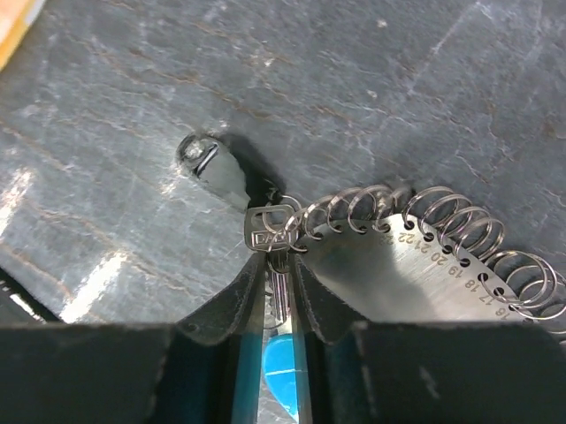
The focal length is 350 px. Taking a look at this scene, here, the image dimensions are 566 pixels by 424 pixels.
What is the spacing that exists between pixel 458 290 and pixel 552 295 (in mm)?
39

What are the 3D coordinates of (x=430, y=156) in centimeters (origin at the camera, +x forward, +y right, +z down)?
(14.1, 6.1, -2.3)

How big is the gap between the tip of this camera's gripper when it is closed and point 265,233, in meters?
0.014

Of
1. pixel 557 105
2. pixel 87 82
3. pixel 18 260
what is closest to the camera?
pixel 557 105

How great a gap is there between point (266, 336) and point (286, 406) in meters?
0.037

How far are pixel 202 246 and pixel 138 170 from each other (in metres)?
0.047

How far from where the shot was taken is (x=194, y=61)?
14.7 cm

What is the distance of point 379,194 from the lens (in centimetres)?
14.8

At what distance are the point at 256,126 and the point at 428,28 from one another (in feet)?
0.252

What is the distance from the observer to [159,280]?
175mm

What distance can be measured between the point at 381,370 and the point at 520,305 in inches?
5.91

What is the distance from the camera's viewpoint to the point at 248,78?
0.475 feet

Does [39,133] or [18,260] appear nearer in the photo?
[39,133]

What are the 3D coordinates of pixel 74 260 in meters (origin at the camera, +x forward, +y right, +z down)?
(0.181, -0.109, 0.025)

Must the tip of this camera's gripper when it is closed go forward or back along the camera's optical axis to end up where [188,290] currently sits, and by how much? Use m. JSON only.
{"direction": "forward", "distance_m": 0.025}

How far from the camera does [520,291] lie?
0.484 feet

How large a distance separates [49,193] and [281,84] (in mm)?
129

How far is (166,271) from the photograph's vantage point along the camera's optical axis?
17.3 centimetres

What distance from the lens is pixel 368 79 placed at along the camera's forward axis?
0.137 metres

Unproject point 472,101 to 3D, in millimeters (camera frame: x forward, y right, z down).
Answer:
(133, 74, -44)

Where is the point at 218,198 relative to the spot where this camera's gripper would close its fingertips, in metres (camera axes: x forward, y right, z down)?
(0.010, -0.027, -0.027)

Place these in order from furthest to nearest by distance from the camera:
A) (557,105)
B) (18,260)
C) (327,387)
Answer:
(18,260)
(557,105)
(327,387)

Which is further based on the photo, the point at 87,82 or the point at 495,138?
the point at 87,82

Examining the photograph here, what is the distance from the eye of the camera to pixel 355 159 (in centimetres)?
14.6

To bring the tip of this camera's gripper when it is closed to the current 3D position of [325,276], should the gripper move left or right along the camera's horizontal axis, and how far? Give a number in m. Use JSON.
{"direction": "right", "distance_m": 0.022}

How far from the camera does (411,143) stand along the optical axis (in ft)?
0.462
